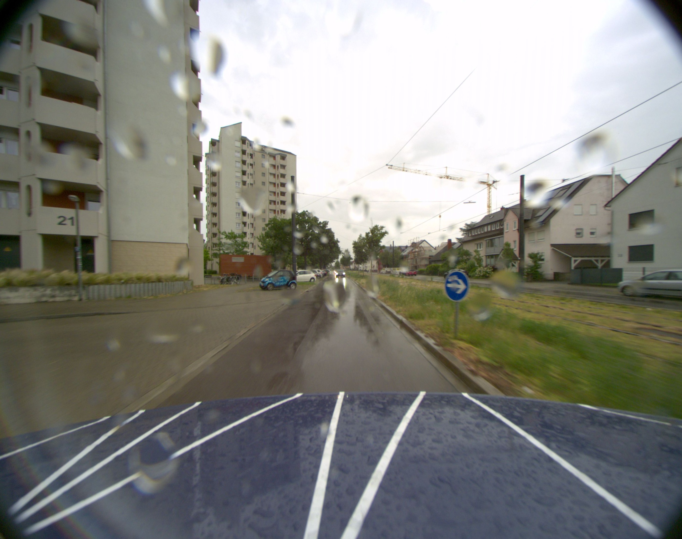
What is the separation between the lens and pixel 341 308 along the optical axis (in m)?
10.3

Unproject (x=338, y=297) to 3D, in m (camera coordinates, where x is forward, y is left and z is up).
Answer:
(14.16, 0.25, -1.47)

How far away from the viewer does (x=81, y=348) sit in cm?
506

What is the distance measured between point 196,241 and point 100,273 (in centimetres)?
802

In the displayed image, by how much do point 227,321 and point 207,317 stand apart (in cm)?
109

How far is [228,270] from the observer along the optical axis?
3620 cm

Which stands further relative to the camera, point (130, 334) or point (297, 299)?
point (297, 299)

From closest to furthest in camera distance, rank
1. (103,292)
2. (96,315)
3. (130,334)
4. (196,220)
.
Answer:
1. (130,334)
2. (96,315)
3. (103,292)
4. (196,220)

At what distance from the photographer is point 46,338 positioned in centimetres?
576

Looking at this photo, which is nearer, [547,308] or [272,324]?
[272,324]

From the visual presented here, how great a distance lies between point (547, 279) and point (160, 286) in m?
37.6

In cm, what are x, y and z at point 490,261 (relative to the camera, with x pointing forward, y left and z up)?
(4050, -2502, 173)

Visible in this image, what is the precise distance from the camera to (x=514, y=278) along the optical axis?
3016 centimetres

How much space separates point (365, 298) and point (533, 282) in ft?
71.4

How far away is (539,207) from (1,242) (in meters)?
48.8

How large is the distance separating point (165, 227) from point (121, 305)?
21.7 ft

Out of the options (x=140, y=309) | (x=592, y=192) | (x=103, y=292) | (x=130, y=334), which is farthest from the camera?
(x=592, y=192)

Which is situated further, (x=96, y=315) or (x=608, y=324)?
(x=96, y=315)

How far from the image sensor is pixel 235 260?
36714mm

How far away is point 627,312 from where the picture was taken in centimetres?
901

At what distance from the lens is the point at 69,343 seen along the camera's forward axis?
17.5ft

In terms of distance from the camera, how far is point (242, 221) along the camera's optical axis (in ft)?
203

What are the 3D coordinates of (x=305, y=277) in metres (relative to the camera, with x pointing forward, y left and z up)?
(27.46, 4.28, -0.61)
